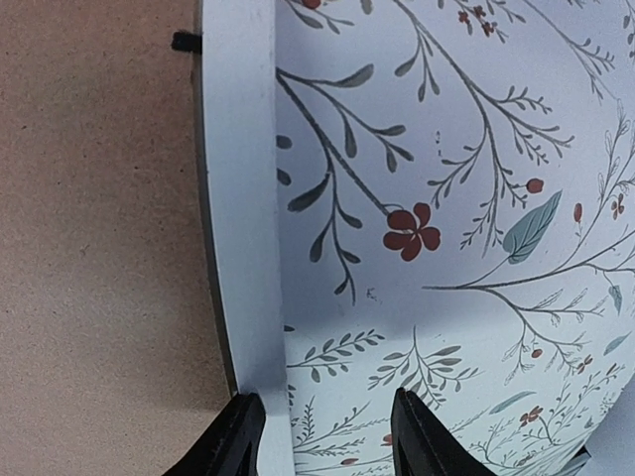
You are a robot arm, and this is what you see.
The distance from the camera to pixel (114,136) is 7.1 cm.
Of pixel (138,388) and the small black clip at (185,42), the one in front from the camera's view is the small black clip at (185,42).
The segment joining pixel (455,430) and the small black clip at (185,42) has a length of 19.5 cm.
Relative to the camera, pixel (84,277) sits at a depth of 8.2 cm.
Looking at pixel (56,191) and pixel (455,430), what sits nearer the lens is pixel (56,191).
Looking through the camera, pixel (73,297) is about 8.2 cm away.
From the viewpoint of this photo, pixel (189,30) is 6.5 cm away.
